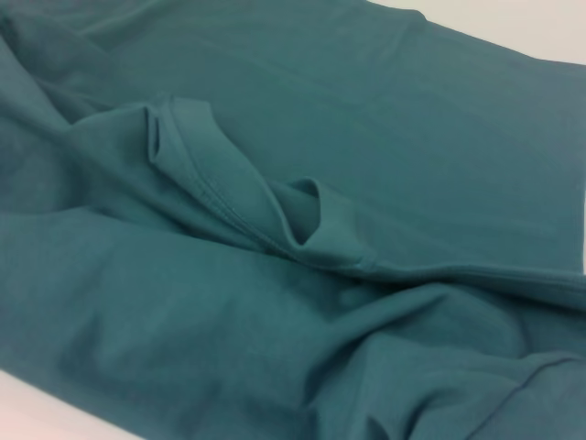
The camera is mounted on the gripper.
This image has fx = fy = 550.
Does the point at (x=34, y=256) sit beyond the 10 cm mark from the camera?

yes

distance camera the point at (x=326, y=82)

41.4 cm

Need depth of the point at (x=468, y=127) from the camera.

40.3 cm

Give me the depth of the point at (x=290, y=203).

31.8 cm

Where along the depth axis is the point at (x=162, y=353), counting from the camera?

24.4 cm

